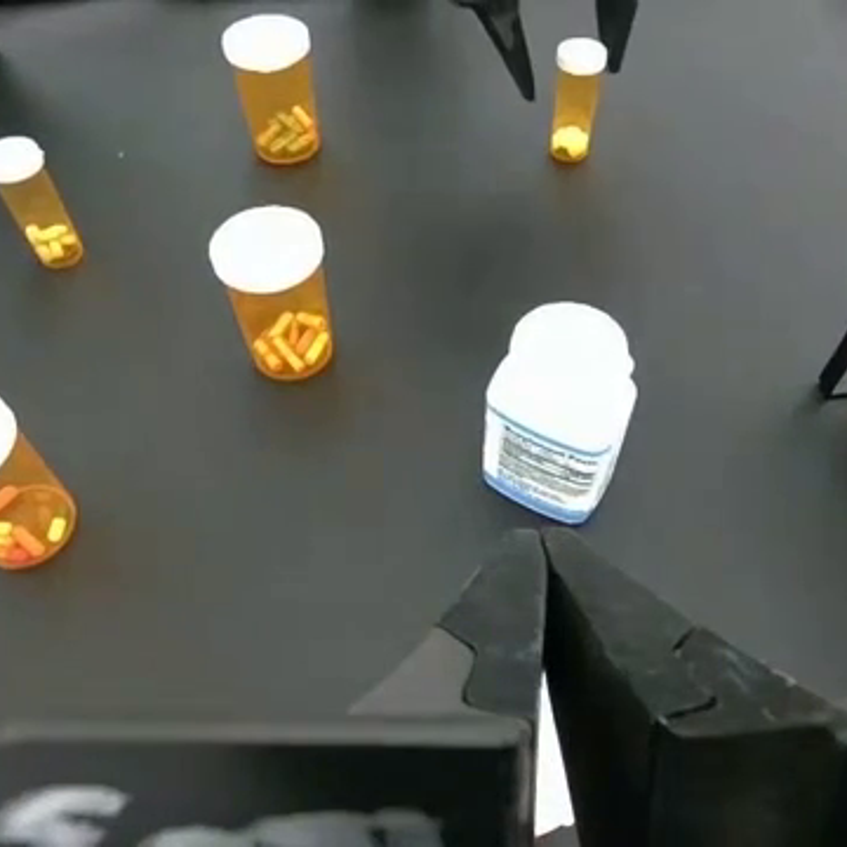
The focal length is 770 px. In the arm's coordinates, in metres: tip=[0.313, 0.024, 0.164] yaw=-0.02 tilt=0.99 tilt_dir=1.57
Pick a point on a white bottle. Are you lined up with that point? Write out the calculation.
White bottle: at (556, 412)
Spot straight below the gripper: (507, 799)
Offset right in the image ≈ 0.018 m
Offset up in the image ≈ 0.109 m
Image right, in the arm's axes = (cos(yaw), sin(yaw)) = (cos(-0.02), sin(-0.02)) = (1.000, -0.020)
Image up, in the arm's axes = (-sin(yaw), cos(yaw)) = (0.020, 1.000)
Move = offset right * image right + offset up * image up = 0.018 * (1.000, -0.020) + 0.109 * (0.020, 1.000) = (0.020, 0.109) m
Goal = tip + move = (0.313, 0.024) + (0.020, 0.109) = (0.333, 0.133) m
Length of the move = sqrt(0.020^2 + 0.109^2) = 0.111 m
Lined up (within 0.02 m)? 0.111 >= 0.02, so no
